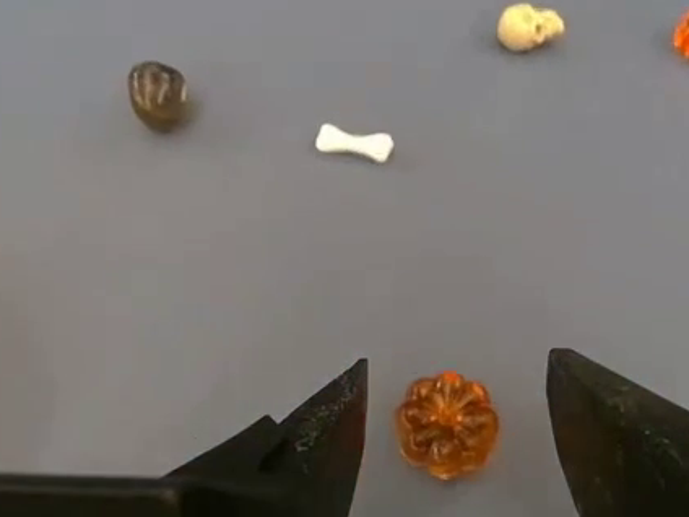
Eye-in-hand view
**I'd like to know the width of the orange pumpkin trinket @ (x=447, y=421). Answer in mm.**
21 millimetres

**What's the depth to the orange pumpkin trinket @ (x=447, y=421), in mm?**
116 millimetres

